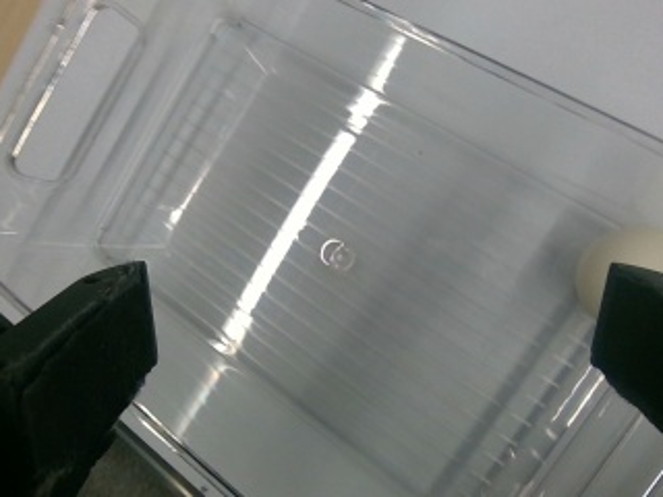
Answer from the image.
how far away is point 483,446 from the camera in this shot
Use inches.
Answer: About 7.7 in.
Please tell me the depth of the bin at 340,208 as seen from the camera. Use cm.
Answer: About 21.7 cm from the camera.
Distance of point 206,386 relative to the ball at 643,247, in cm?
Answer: Roughly 20.3 cm in a straight line.
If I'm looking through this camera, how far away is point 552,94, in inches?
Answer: That's 7.7 in.
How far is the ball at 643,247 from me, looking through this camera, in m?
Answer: The ball at 643,247 sits about 0.158 m away.
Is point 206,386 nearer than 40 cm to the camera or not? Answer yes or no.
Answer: Yes
